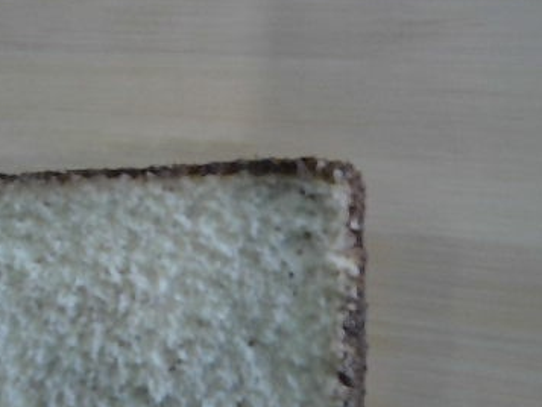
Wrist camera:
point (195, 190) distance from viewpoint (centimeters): 15.5
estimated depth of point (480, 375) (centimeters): 15.4
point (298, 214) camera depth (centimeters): 15.1
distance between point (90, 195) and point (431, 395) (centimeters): 8.8
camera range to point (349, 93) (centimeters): 16.3
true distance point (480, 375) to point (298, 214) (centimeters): 5.2
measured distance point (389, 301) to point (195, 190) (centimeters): 5.0
